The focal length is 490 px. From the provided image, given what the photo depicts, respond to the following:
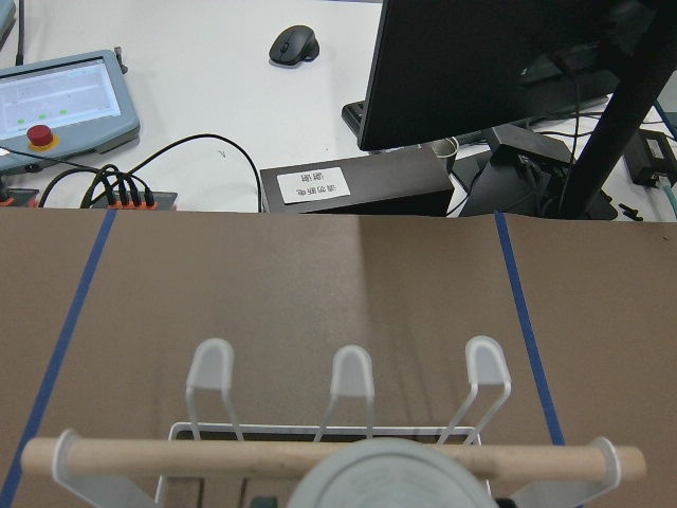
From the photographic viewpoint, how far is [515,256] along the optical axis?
19.25 inches

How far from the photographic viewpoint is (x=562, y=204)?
2.042ft

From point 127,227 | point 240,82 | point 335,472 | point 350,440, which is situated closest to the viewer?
point 335,472

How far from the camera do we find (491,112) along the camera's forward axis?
1.800 ft

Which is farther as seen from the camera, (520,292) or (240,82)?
(240,82)

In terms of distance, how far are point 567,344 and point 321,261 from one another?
9.24 inches

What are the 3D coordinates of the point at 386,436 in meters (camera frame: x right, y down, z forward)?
(0.036, 0.141, 0.373)

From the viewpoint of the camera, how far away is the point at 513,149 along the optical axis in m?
0.654

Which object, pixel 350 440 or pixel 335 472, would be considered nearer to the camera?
pixel 335 472

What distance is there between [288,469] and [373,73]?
359 mm

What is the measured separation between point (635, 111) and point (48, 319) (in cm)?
59.6

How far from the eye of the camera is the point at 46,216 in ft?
1.587

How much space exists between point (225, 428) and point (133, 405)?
0.249 ft

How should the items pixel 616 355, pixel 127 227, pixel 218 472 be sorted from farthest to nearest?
pixel 127 227
pixel 616 355
pixel 218 472

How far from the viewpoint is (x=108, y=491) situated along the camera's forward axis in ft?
0.736

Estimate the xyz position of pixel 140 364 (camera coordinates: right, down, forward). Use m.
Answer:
(-0.162, 0.091, 0.397)

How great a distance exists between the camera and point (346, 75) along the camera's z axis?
2.789ft

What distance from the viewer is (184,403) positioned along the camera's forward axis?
1.246 ft

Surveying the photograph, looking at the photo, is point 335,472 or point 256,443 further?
point 256,443

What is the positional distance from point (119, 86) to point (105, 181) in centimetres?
23.4

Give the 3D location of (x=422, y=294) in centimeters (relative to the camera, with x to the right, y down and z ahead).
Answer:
(7.7, 3.9, 45.6)

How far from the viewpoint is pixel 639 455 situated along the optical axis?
0.203 meters

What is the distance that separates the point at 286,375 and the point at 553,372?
0.226 meters
